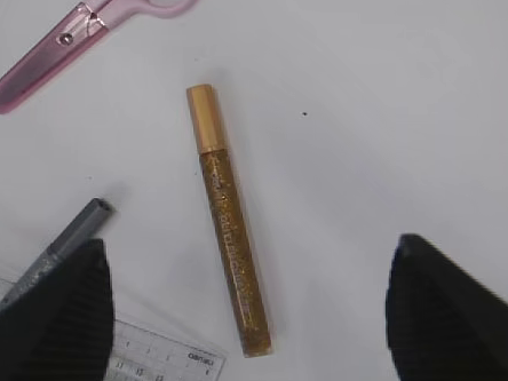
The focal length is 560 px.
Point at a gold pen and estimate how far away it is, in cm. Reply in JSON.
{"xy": [222, 193], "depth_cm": 26.0}
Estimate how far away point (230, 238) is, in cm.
25.9
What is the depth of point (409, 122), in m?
0.270
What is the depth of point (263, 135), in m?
0.273
